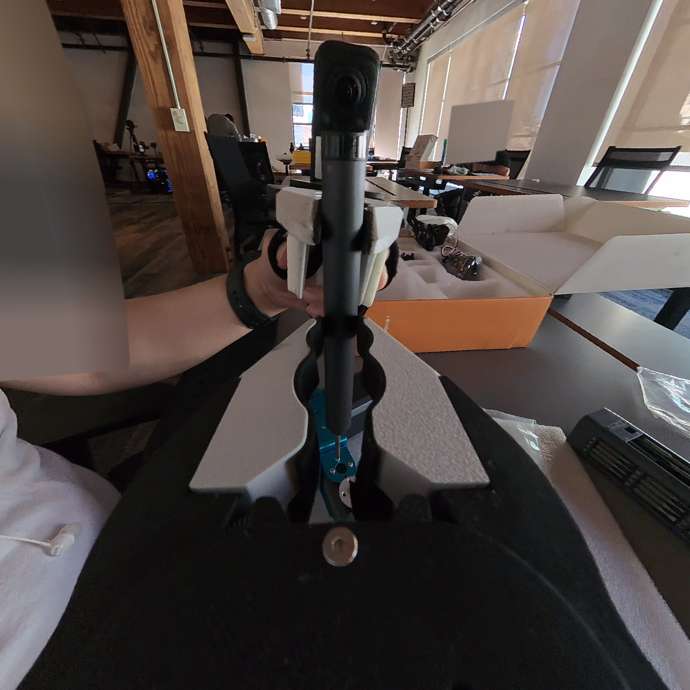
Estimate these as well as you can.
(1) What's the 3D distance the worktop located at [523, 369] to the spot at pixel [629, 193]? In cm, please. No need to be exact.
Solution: Around 222 cm
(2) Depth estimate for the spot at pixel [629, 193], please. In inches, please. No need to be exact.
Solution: Around 69 in
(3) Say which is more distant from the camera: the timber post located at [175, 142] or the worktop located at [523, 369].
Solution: The timber post
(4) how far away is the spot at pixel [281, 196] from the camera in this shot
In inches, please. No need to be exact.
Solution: Around 6 in
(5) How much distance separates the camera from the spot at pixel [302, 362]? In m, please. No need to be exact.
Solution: Around 0.10 m
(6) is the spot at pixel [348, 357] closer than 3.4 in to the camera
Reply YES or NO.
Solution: NO
